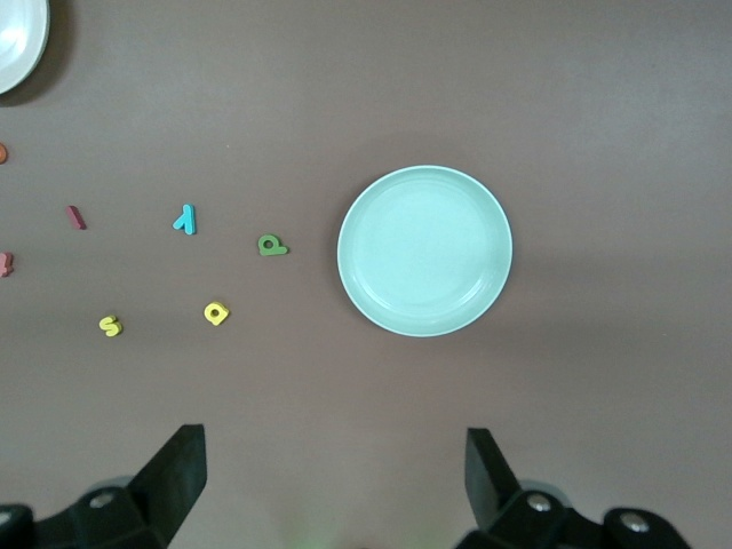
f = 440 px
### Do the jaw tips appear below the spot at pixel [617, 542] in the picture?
No

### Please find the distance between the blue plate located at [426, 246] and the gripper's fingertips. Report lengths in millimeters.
About 378 mm

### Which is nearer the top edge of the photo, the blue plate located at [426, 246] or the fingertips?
The blue plate located at [426, 246]

